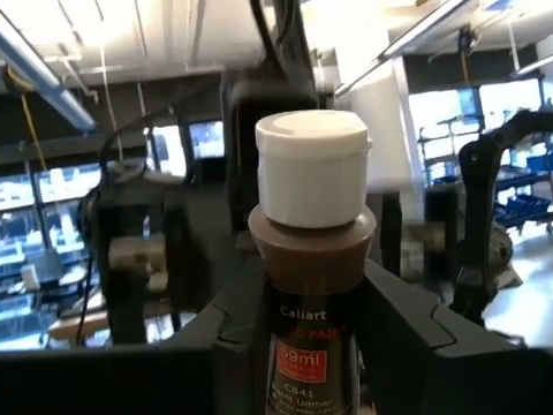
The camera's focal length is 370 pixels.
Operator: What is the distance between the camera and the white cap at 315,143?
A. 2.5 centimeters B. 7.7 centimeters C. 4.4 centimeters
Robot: B.
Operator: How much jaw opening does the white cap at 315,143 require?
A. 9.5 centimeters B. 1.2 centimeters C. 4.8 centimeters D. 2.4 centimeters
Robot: D.
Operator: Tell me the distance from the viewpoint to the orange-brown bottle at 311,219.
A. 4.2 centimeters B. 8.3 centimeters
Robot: B.
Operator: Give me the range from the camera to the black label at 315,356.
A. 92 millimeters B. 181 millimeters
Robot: A.
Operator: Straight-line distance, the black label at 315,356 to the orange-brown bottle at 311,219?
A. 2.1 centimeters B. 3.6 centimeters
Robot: B.
